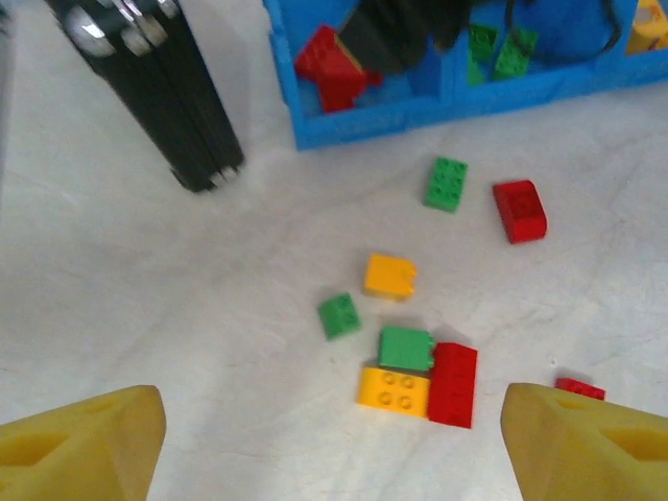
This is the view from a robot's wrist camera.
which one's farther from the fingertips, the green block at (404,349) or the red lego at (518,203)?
the red lego
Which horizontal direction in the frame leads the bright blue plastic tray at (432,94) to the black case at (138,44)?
left
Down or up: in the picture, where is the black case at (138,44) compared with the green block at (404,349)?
up
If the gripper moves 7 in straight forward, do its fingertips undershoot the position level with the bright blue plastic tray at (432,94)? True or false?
true
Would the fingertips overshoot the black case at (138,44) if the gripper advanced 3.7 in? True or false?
false
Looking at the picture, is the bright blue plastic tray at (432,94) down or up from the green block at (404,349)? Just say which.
up
